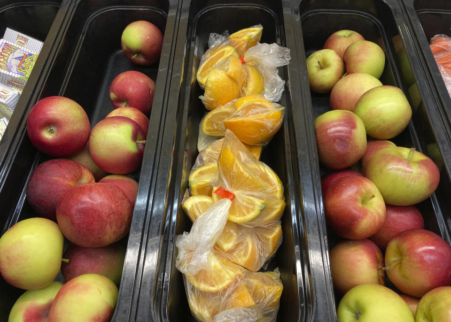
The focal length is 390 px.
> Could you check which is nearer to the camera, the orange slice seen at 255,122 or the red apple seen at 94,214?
the red apple
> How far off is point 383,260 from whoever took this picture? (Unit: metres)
0.374 meters
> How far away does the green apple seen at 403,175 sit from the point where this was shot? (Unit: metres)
0.373 meters
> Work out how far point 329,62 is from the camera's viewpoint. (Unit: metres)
0.509 meters
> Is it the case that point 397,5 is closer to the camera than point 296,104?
no
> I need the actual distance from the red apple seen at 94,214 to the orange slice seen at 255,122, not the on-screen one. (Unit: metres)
0.183 meters
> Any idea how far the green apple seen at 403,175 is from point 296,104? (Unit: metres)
0.128 meters
